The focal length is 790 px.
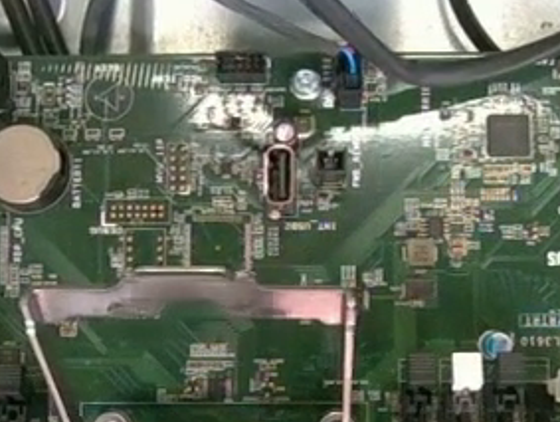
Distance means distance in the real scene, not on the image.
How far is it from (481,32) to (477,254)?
0.191ft

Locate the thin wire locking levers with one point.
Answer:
(58, 387)

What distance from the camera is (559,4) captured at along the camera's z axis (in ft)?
0.73

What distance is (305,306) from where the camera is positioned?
0.20 m

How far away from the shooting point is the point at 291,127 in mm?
193

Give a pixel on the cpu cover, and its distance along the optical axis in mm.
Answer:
(188, 288), 196 mm

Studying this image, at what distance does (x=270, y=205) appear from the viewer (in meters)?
0.19

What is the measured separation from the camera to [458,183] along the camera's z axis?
20.0cm

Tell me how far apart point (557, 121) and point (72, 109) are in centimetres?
12.4

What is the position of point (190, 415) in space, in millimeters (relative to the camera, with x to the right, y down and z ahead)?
(-22, 50, 191)

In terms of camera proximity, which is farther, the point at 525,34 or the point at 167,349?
the point at 525,34

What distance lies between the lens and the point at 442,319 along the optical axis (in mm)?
192

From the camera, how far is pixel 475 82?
205mm

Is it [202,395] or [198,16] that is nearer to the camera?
[202,395]

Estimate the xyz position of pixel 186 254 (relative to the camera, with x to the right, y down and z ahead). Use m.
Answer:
(-0.023, 0.011, 0.200)

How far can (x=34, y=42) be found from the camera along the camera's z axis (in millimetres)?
223

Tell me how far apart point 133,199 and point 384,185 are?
6.4cm

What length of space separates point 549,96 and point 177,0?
104mm
